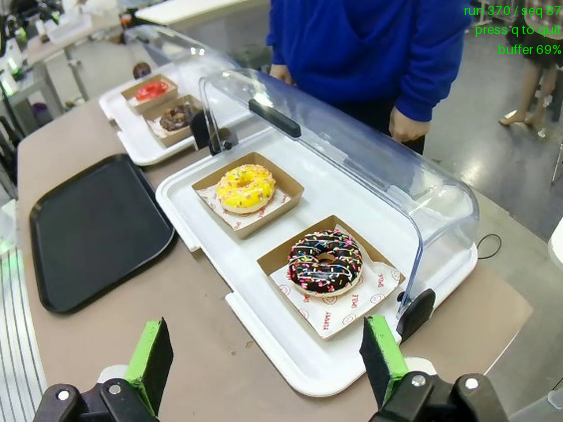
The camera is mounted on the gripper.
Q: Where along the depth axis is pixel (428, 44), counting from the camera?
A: That's 0.565 m.
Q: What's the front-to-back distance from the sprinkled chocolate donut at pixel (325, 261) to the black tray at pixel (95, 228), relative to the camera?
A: 0.148 m more distance.
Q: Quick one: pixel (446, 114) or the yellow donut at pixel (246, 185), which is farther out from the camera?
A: Pixel (446, 114) is more distant.
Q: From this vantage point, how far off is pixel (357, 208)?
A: Maybe 0.543 m.
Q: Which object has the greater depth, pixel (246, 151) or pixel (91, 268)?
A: Looks like pixel (246, 151).
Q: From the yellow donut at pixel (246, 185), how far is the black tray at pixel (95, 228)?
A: That's roughly 0.287 m.
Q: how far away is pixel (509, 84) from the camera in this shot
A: It's about 2.373 m away.
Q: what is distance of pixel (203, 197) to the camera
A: Its depth is about 0.580 m.
